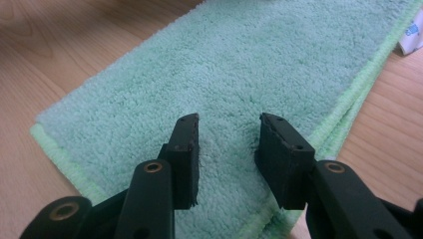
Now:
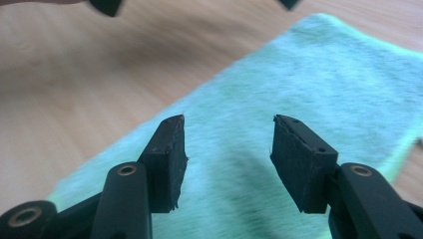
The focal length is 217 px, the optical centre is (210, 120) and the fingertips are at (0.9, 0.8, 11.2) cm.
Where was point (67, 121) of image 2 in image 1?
[48, 68]
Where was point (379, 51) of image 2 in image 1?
out of view
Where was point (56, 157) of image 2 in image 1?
[41, 100]
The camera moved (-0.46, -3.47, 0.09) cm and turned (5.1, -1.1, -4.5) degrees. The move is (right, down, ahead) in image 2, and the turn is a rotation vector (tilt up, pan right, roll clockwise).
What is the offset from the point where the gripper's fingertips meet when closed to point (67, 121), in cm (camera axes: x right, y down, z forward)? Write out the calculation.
Same point in image 1: (48, 68)
Lens distortion: small
Without the rotation = (48, 68) rotated by (-5.1, 1.1, 4.5) degrees = (61, 77)
Parallax in y = 77 - 121 = -44 px
Pixels from centre = 77 - 120 = -43 px
Depth = (focal length * move down - pixels from centre * move ahead) / parallax = (217 * (-3.47) - (-43) * 0.09) / (-44) = (-752.99 - (-3.87)) / (-44) = -749.12 / (-44) = 17.0 cm
Right of the camera ≈ -11.3 cm
Down from the camera ≈ 0.2 cm
Offset = (right, down, depth) - fingertips = (-11.3, 0.2, 17.0) - (0.9, 0.8, 11.2) = (-12.2, -0.6, 5.8) cm
Between the fingers? no
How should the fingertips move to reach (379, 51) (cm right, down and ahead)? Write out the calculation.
Same point in image 1: out of view, so can't triangulate
Estimated depth ≈ 17.2 cm
Right of the camera = (x - centre x) * depth / focal length = (379 - 210) * 17.2 / 217 = 13.4 cm
Down from the camera = (y - centre y) * depth / focal length = (51 - 120) * 17.2 / 217 = -5.5 cm
Offset = (right, down, depth) - fingertips = (13.4, -5.5, 17.2) - (0.9, 0.8, 11.2) = (12.5, -6.3, 6.0) cm
Between the fingers? no
